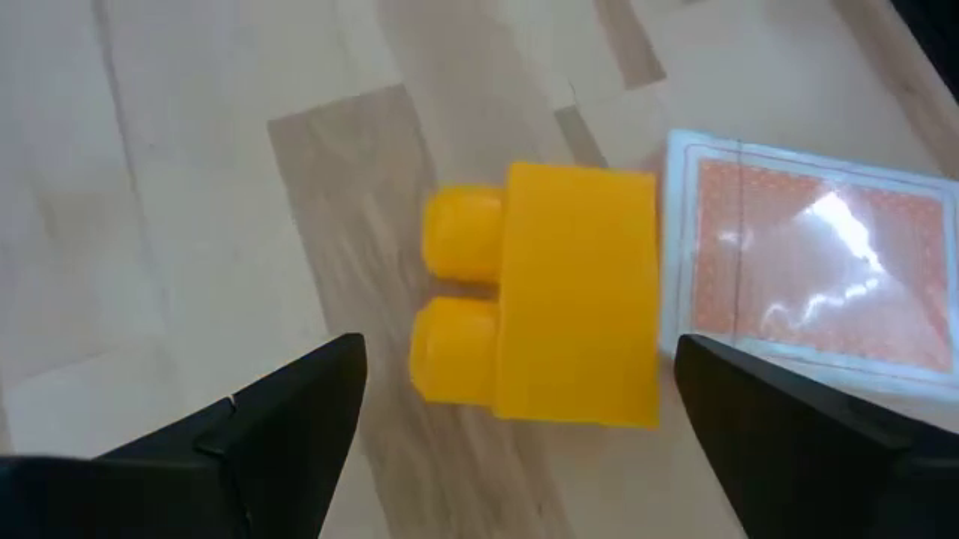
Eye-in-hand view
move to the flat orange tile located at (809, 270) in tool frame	right: 88 mm, then up: 7 mm, then forward: 40 mm
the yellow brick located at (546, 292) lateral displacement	right: 5 mm
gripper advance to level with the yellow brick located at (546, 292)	14 mm
